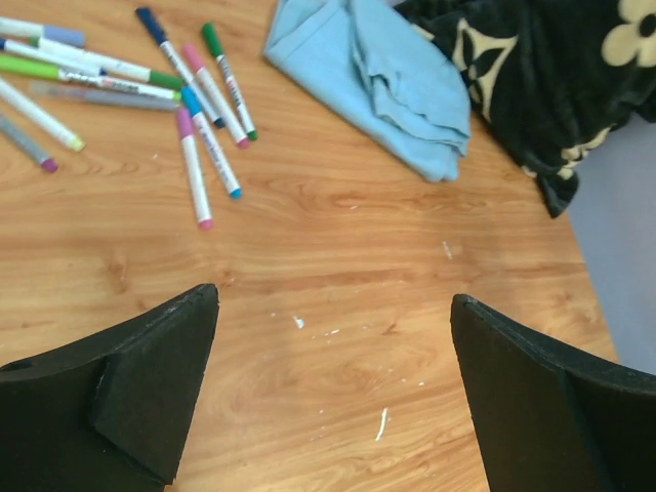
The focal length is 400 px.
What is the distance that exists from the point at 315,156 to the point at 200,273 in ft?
0.66

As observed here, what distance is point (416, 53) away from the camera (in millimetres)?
596

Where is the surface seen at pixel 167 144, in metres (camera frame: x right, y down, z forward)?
(-0.159, -0.100, 0.379)

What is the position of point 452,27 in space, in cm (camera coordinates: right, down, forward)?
(18.9, -35.5, 63.4)

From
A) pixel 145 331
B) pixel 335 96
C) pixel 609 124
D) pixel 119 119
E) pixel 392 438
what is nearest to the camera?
pixel 145 331

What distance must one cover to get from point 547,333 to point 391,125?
1.317ft

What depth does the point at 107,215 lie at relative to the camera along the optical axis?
1.087 ft

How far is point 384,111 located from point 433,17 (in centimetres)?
28.1

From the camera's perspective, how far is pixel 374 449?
39.8cm

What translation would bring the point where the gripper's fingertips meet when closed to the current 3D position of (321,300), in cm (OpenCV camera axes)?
(-1.3, 3.5, 26.8)

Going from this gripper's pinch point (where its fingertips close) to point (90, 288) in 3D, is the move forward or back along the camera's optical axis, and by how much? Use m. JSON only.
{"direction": "forward", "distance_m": 0.160}

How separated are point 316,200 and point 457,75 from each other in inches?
14.33

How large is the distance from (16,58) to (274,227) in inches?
10.00

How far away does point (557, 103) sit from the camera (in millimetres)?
598

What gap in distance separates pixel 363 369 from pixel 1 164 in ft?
1.19

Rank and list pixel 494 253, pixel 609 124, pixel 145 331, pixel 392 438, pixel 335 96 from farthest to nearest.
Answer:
1. pixel 609 124
2. pixel 494 253
3. pixel 335 96
4. pixel 392 438
5. pixel 145 331

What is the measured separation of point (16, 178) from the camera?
0.30 m

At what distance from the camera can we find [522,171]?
0.73 metres

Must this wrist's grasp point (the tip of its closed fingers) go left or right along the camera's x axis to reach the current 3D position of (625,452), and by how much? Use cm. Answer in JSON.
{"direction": "right", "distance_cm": 4.5}

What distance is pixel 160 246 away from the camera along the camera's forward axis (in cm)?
34.7

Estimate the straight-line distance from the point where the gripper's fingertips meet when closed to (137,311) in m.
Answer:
0.24

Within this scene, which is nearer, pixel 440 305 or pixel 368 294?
pixel 368 294

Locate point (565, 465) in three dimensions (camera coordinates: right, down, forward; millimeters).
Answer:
(44, 41, 75)

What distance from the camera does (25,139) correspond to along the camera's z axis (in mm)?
309

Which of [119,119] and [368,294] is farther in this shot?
[368,294]

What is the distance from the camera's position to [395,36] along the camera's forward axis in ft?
1.89

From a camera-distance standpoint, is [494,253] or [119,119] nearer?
[119,119]
